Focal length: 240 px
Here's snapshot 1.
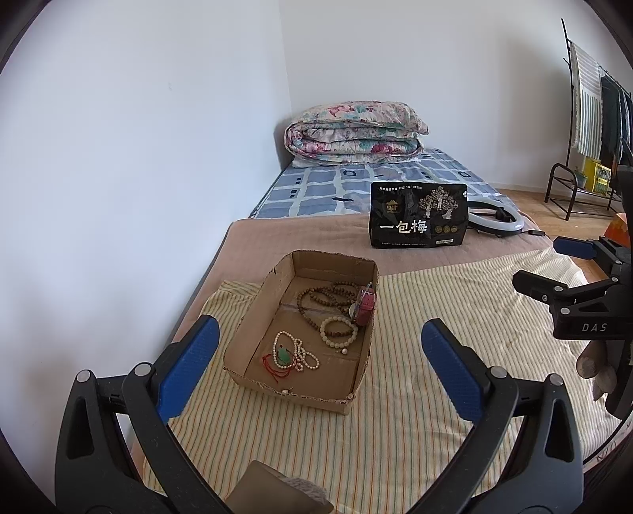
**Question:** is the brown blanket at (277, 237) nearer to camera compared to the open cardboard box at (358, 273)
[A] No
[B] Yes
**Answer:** A

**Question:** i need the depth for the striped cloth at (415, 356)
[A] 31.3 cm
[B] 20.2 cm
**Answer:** A

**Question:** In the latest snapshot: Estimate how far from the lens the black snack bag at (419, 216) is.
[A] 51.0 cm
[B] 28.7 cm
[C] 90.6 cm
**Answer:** A

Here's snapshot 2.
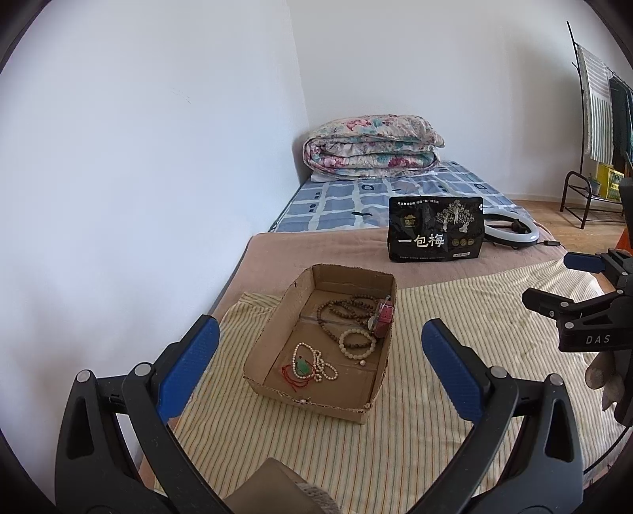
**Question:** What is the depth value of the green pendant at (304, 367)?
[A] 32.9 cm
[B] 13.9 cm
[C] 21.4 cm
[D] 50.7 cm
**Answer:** A

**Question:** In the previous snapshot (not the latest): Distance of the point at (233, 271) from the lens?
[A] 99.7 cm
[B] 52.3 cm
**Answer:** B

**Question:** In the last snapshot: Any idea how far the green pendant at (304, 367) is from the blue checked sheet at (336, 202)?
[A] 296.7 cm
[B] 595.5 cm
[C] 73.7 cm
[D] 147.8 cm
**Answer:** C

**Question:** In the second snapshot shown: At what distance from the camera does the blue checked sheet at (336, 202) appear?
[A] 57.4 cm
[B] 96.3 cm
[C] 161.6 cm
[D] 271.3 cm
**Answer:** B

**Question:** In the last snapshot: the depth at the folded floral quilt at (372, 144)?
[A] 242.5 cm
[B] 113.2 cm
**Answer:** B

